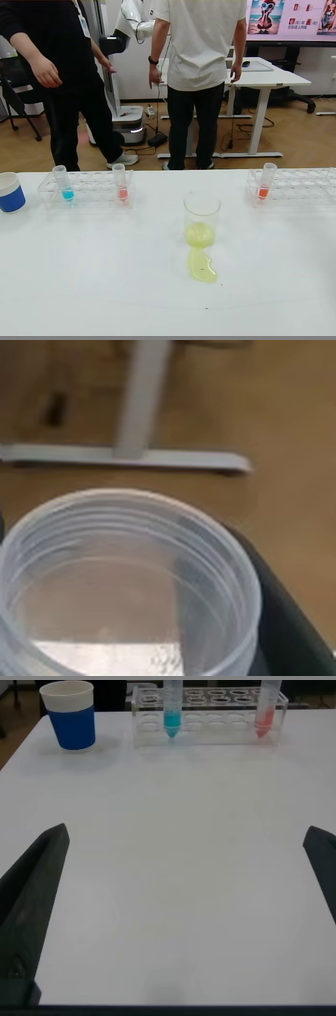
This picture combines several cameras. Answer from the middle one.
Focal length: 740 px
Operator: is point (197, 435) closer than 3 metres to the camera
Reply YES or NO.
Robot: YES
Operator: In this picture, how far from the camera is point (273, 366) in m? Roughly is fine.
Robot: roughly 2.4 metres
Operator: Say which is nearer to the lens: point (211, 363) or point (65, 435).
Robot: point (65, 435)
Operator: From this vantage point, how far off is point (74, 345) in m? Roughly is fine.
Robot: roughly 2.3 metres
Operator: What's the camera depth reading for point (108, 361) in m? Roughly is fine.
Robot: roughly 2.2 metres
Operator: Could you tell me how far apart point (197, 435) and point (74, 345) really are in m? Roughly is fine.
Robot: roughly 0.5 metres
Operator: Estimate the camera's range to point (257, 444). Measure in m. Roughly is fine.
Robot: roughly 2.0 metres
